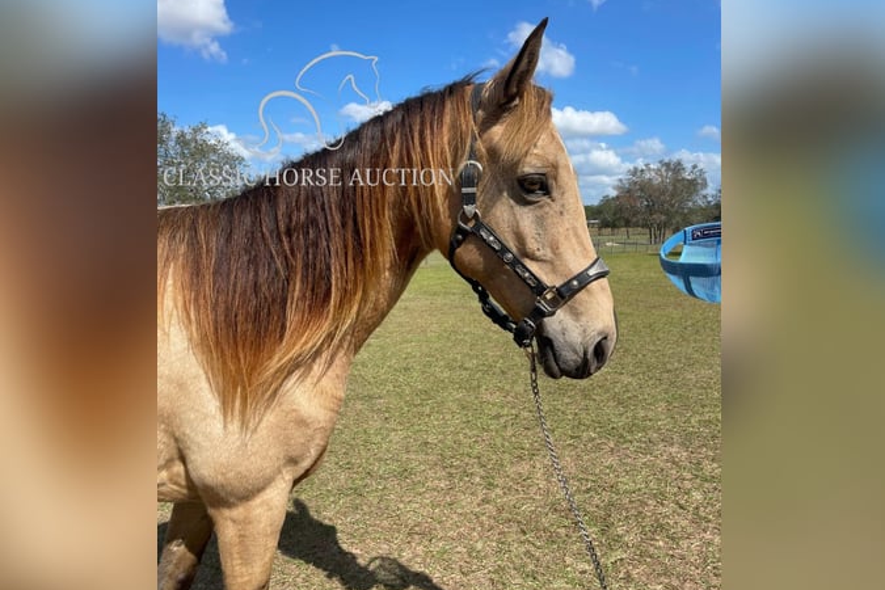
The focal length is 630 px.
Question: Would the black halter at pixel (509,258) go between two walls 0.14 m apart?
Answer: No

